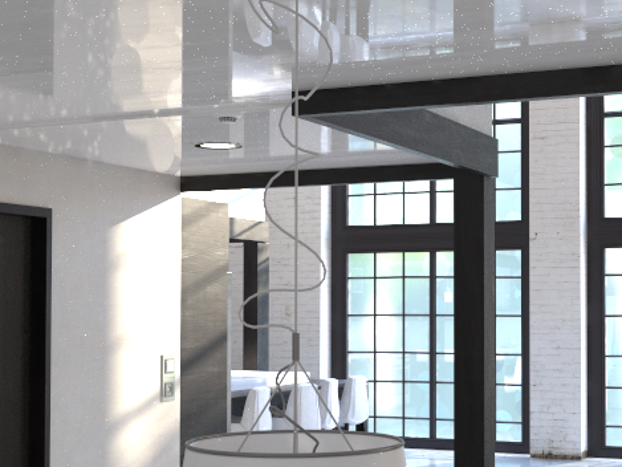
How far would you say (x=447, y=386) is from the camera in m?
12.9

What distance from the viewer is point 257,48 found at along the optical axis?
3419 mm

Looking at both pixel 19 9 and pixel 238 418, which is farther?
pixel 238 418

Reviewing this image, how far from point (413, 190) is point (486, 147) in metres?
7.57

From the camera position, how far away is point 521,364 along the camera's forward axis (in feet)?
41.0

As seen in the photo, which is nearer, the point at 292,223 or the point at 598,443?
the point at 598,443

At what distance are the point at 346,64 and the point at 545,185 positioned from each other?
890cm

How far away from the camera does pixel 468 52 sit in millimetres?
3419

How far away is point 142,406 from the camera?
6310mm

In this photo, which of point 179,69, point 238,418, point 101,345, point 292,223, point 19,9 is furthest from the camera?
point 292,223

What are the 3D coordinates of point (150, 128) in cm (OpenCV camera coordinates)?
(-66, -43, 493)

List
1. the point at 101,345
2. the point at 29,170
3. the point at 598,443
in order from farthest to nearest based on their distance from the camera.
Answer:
the point at 598,443 → the point at 101,345 → the point at 29,170

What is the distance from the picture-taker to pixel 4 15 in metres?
3.09

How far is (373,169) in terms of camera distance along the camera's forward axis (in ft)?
20.1

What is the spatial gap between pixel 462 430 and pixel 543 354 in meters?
6.66

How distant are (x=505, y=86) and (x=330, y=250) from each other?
32.6 feet

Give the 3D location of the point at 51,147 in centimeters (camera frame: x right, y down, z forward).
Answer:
(-119, -39, 557)

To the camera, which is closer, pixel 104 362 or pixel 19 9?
pixel 19 9

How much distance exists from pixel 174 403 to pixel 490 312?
1.91 metres

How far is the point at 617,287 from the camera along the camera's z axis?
39.7 ft

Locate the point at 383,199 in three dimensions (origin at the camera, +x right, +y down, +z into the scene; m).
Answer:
(0.84, -0.38, 13.43)

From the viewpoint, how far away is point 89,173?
5991mm

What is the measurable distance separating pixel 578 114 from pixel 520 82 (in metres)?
8.69
